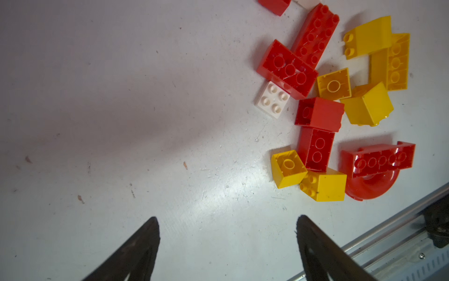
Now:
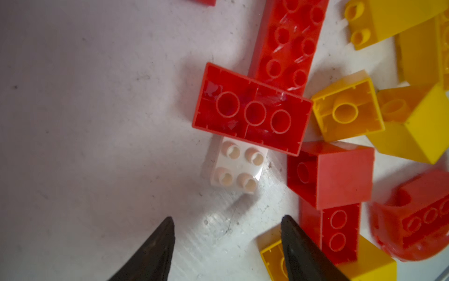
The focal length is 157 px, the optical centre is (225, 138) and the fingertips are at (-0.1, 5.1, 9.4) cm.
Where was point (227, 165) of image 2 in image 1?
[269, 96]
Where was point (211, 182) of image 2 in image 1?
[258, 104]
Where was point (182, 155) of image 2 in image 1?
[244, 87]
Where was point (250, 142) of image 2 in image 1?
[284, 84]
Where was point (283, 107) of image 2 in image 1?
[303, 72]
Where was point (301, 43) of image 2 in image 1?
[318, 44]
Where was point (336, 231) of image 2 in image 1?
[317, 150]
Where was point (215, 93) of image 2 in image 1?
[274, 55]
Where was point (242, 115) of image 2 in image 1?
[284, 69]
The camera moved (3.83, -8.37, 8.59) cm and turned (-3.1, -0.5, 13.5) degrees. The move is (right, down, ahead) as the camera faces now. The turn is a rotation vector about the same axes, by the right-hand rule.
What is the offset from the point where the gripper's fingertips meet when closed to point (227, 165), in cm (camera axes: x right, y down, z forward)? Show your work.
Match in image 1: (269, 96)
Lens distortion: small, but non-square pixels can throw off triangulation
Estimated depth ≈ 10.1 cm
Right of the camera = (x - centre x) · depth / focal length = (227 - 225) · 10.1 / 157 = 0.1 cm
Down from the camera = (y - centre y) · depth / focal length = (165 - 138) · 10.1 / 157 = 1.7 cm
From the fingertips = (right, down, depth) - fingertips = (0.1, 1.7, 10.1) - (-0.1, 5.1, 9.4) = (0.2, -3.4, 0.7) cm
Is that point where the fingertips would close? no
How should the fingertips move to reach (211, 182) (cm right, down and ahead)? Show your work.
Match in image 1: (258, 104)
Lens distortion: small, but non-square pixels can throw off triangulation
Estimated depth ≈ 10.0 cm
Right of the camera = (x - centre x) · depth / focal length = (211 - 225) · 10.0 / 157 = -0.9 cm
Down from the camera = (y - centre y) · depth / focal length = (182 - 138) · 10.0 / 157 = 2.8 cm
From the fingertips = (right, down, depth) - fingertips = (-0.9, 2.8, 10.0) - (-0.1, 5.1, 9.4) = (-0.8, -2.3, 0.6) cm
Is that point where the fingertips would close? no
